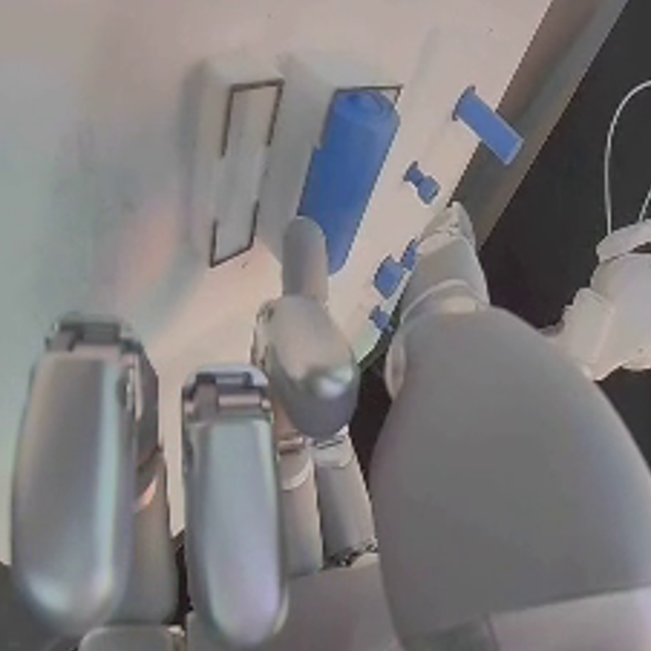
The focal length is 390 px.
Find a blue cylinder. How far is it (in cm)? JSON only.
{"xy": [358, 131], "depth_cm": 12.1}
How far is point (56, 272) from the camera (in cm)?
8.5
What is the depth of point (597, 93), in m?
0.569
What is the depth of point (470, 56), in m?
0.205
